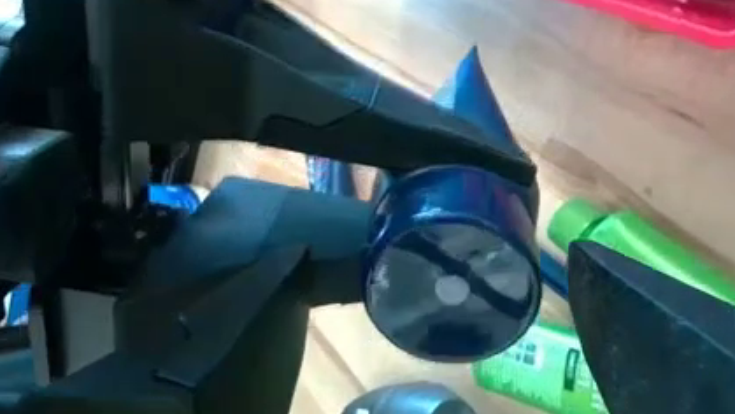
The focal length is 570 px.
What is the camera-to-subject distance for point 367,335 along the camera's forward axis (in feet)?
1.209

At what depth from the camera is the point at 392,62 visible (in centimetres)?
34.7

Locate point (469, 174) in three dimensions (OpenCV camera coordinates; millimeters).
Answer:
(18, -6, 98)

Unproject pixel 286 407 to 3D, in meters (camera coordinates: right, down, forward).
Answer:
(-0.013, 0.032, 0.093)

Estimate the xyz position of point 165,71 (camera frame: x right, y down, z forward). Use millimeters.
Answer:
(-31, -21, 89)

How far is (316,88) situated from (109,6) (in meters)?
0.033

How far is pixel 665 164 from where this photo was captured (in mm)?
220

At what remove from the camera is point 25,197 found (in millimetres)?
89

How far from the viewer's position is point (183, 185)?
55.8cm

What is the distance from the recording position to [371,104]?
0.100 metres

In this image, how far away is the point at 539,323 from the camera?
0.248m

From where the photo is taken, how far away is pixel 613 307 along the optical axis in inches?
3.44

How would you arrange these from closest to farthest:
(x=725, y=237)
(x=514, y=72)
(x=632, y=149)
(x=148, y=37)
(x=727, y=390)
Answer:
1. (x=727, y=390)
2. (x=148, y=37)
3. (x=725, y=237)
4. (x=632, y=149)
5. (x=514, y=72)

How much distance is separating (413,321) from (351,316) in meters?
0.296

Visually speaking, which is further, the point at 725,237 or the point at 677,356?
the point at 725,237

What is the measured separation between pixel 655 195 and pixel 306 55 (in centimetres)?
17.0

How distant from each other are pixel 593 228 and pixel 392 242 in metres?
0.159

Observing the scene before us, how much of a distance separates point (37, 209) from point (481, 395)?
0.825 ft

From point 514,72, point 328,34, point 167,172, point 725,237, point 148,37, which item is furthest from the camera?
point 167,172

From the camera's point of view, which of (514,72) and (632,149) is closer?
(632,149)

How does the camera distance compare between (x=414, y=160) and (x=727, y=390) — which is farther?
(x=414, y=160)

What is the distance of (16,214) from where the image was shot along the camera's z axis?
0.292ft
